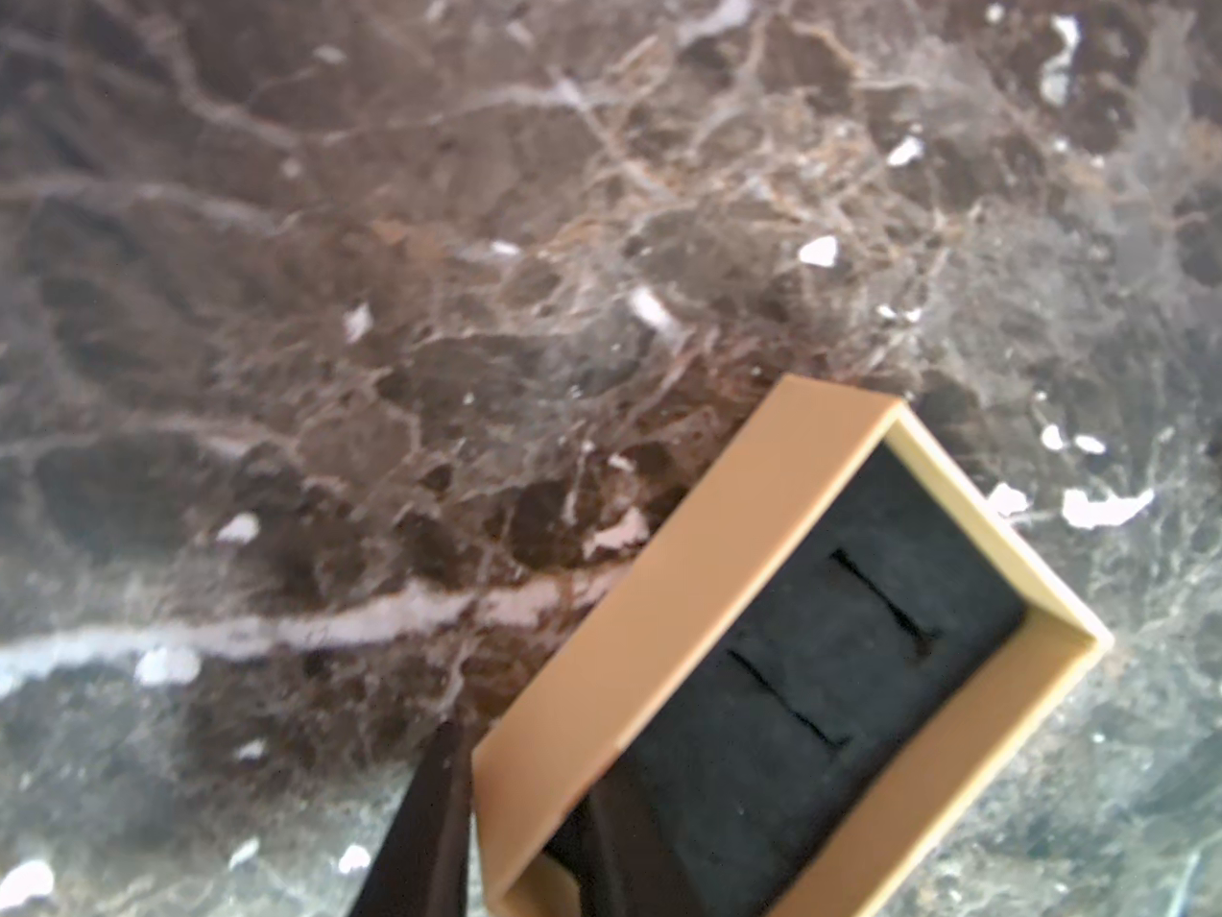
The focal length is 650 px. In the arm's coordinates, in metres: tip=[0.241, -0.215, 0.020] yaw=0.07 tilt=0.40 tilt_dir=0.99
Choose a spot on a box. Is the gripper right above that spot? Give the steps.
Box: pixel (832, 465)
Spot straight below the gripper: (518, 753)
Offset right in the picture ≈ 0.036 m
Offset up in the picture ≈ 0.044 m
Picture right, in the arm's axes = (cos(yaw), sin(yaw)) = (cos(0.07), sin(0.07)) = (0.998, 0.070)
Picture up, in the arm's axes = (-sin(yaw), cos(yaw)) = (-0.070, 0.998)
Move = offset right * picture right + offset up * picture up = 0.036 * (0.998, 0.070) + 0.044 * (-0.070, 0.998) = (0.033, 0.046) m
New position = tip + move = (0.241, -0.215) + (0.033, 0.046) = (0.274, -0.169) m
Distance to move = sqrt(0.033^2 + 0.046^2) = 0.057 m
Lined up (within 0.02 m)? 0.057 >= 0.02, so no
